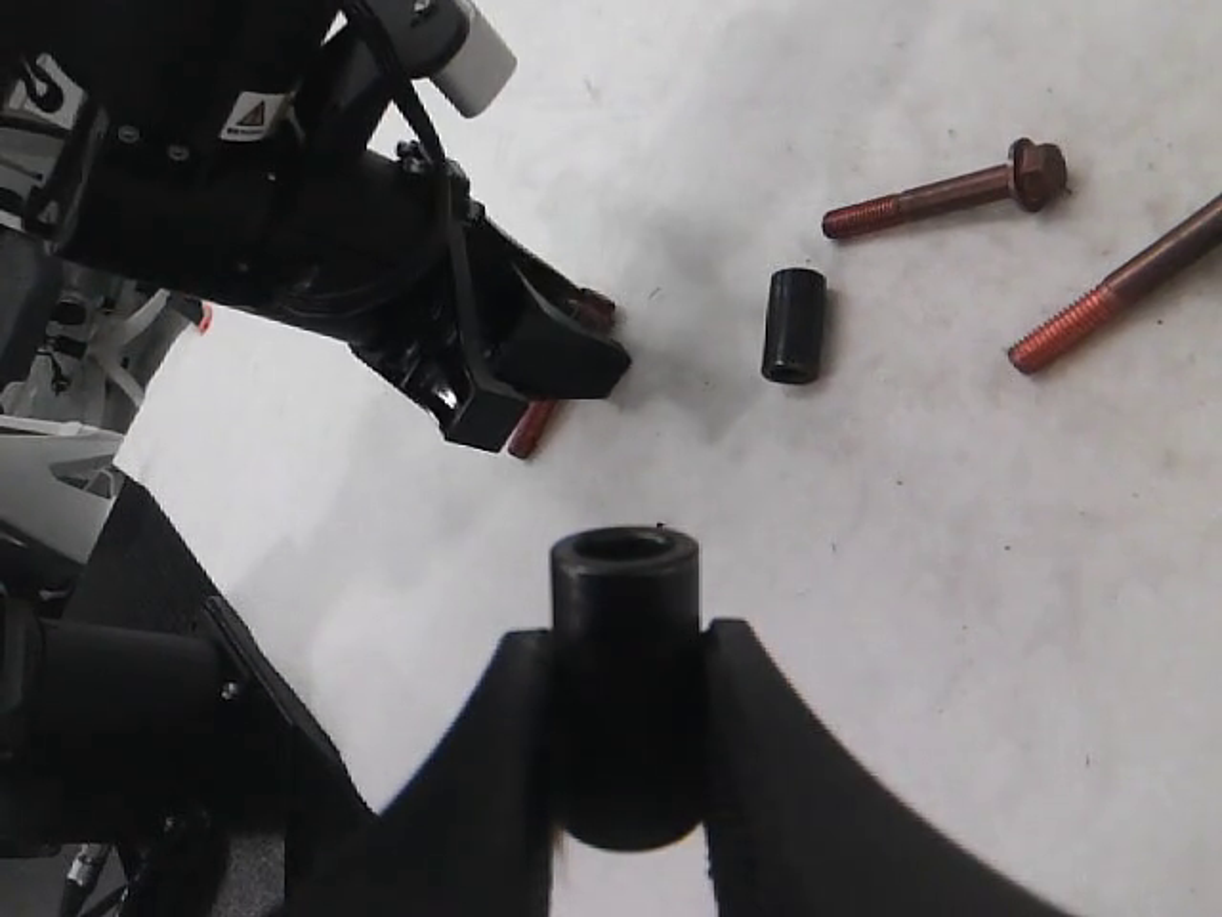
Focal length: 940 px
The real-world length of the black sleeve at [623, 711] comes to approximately 37 millimetres.
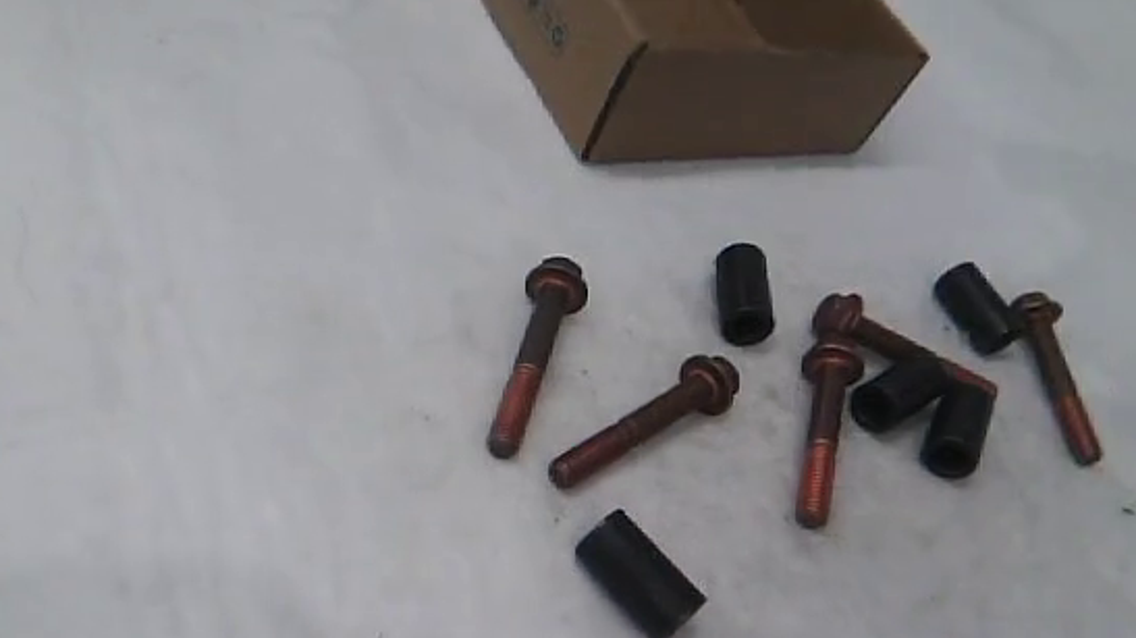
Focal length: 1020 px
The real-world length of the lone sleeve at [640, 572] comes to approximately 33 millimetres.
